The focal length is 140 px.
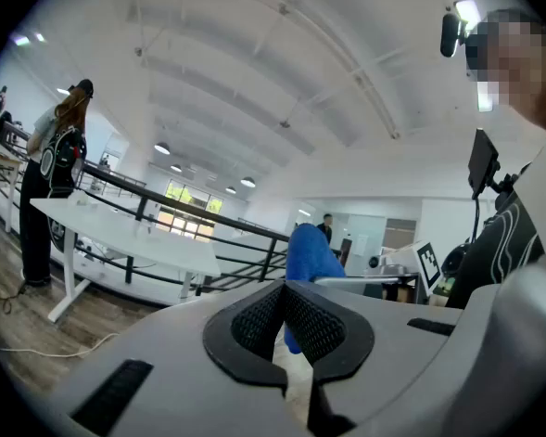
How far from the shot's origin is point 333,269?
14.3 centimetres

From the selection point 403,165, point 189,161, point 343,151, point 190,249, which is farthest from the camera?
point 189,161

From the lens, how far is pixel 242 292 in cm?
8.7

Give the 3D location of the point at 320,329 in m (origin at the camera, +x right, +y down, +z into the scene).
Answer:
(0.027, 0.066, 0.068)

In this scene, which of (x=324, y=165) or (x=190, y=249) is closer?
(x=190, y=249)

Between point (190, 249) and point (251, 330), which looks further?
point (190, 249)

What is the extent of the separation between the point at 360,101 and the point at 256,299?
3123 millimetres

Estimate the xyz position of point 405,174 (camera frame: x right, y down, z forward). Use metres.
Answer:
(2.788, -0.902, 2.169)

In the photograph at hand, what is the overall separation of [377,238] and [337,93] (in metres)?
3.743

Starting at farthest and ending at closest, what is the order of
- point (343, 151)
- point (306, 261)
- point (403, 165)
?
1. point (343, 151)
2. point (403, 165)
3. point (306, 261)

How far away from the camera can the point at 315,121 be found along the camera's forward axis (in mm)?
2599

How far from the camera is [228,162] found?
5076 mm

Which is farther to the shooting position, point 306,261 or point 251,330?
point 306,261

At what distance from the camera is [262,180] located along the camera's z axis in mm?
5523

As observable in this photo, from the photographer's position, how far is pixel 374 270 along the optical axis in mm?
176

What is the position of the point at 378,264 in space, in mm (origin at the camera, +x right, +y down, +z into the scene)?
(157, 72, 174)

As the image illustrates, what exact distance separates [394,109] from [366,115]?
546mm

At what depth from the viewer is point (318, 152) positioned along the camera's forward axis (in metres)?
3.678

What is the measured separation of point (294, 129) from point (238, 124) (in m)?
1.514

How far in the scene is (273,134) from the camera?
3.355 m

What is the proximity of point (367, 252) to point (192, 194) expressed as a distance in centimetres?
693.1

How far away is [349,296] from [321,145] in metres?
3.965

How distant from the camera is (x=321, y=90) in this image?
1.838 m
